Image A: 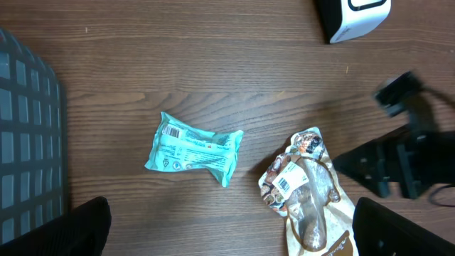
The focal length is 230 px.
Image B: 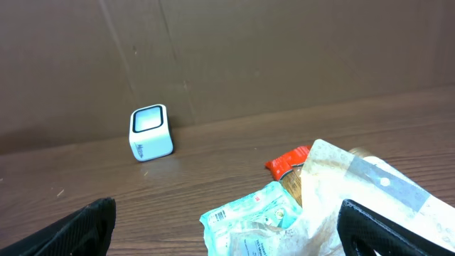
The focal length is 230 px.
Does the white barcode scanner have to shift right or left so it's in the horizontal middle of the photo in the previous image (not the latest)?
left
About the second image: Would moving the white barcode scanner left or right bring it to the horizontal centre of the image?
right
